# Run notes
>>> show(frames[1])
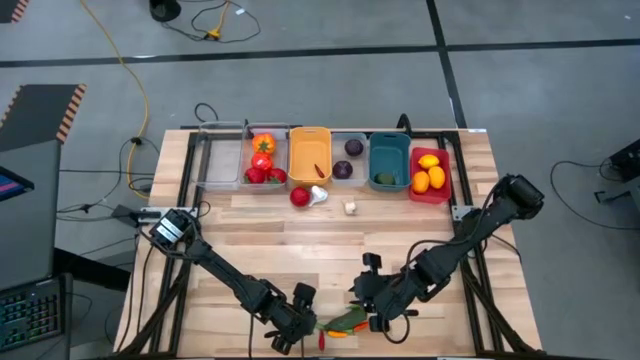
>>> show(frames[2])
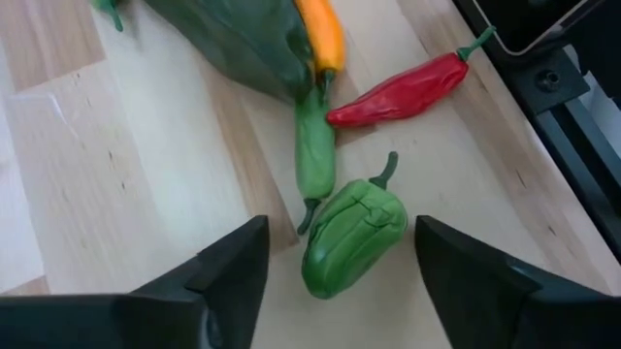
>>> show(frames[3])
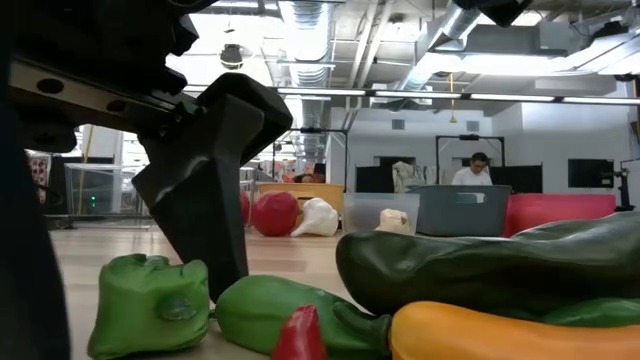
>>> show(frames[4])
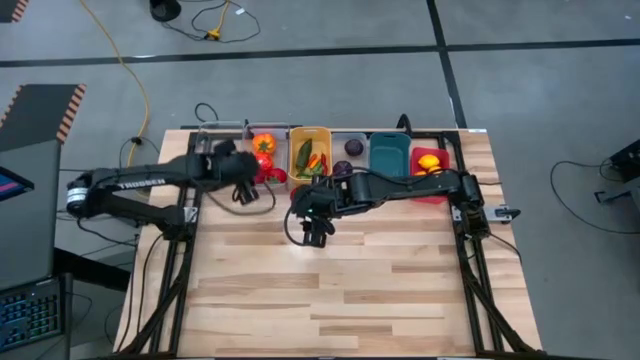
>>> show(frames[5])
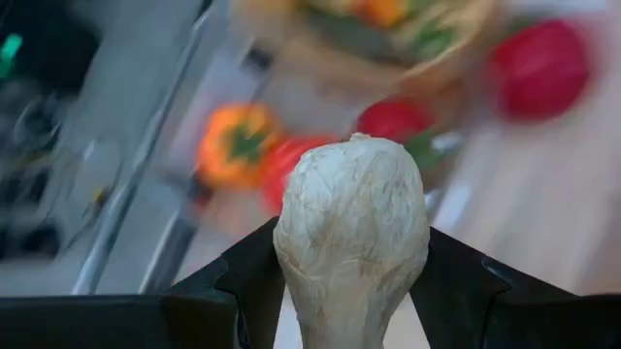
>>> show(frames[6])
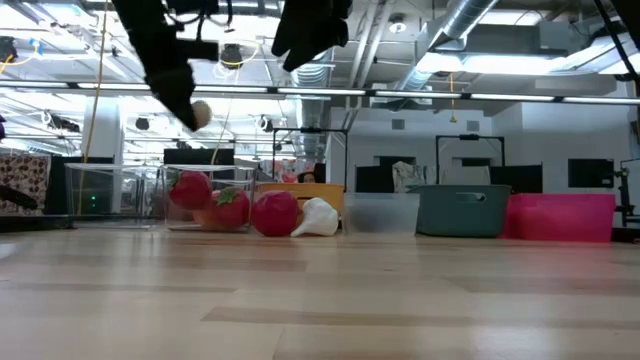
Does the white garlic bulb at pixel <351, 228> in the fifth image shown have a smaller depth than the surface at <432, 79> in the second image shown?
yes
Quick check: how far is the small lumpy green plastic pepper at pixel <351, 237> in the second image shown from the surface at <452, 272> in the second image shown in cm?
2.8
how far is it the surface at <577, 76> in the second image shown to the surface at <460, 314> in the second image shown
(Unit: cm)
10.6
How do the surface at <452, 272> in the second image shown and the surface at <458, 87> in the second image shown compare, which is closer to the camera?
surface at <452, 272> in the second image shown
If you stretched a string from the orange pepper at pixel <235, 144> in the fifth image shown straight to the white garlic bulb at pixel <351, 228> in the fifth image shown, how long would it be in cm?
21.6
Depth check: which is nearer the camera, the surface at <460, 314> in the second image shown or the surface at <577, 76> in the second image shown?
surface at <460, 314> in the second image shown
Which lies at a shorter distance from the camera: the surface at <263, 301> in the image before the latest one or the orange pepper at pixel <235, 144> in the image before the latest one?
surface at <263, 301> in the image before the latest one
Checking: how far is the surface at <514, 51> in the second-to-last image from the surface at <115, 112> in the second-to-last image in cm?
216.2
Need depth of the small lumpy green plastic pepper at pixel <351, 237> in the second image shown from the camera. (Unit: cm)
9.3
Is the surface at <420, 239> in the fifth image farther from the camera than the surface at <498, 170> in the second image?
no
